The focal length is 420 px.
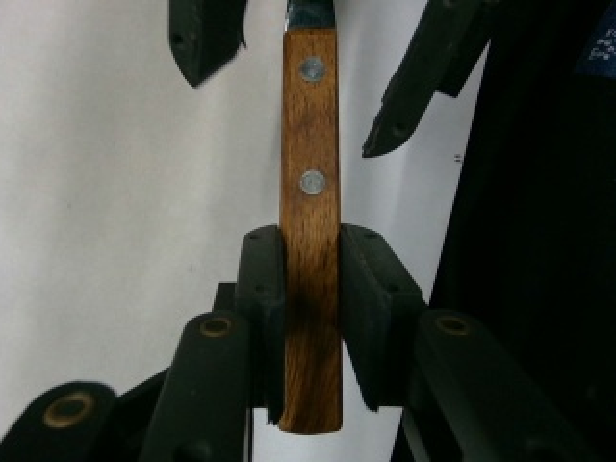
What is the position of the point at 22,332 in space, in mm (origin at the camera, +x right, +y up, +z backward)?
(-114, -41, -158)

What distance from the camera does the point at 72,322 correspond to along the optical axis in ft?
0.516

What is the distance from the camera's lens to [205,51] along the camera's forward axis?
9.1 cm

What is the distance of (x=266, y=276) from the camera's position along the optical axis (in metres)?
0.076

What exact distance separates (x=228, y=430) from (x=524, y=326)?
16.4cm

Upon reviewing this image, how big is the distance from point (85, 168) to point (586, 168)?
198 millimetres

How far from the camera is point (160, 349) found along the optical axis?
15.6cm

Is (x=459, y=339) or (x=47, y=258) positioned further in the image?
(x=47, y=258)

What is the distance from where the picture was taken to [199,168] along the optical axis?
0.520 feet

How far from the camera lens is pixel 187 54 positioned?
0.089 meters

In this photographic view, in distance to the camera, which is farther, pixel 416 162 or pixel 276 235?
pixel 416 162

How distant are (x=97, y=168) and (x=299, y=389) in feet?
0.407

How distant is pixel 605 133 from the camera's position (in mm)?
172

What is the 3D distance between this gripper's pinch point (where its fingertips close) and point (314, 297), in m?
0.027

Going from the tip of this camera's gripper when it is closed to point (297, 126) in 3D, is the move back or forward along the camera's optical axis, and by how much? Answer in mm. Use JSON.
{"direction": "back", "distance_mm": 28}

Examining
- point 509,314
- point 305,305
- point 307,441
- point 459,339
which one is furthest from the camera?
point 509,314

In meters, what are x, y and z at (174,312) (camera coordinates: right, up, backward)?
(-0.051, -0.031, -0.157)

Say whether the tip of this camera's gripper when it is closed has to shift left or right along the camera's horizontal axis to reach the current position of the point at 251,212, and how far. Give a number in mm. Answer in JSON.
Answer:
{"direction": "left", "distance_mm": 22}

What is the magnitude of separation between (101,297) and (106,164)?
0.172 ft

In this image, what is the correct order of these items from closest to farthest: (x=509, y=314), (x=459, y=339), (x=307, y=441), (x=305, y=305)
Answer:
(x=459, y=339)
(x=305, y=305)
(x=307, y=441)
(x=509, y=314)

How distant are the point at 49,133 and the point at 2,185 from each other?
0.094 feet

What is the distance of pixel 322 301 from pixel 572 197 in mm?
134

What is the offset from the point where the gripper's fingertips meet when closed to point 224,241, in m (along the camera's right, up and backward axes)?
(-0.033, 0.004, -0.043)

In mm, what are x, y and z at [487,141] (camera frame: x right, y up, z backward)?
(74, 37, -178)

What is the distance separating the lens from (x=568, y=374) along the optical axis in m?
0.168

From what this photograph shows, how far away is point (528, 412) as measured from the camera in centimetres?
5.0
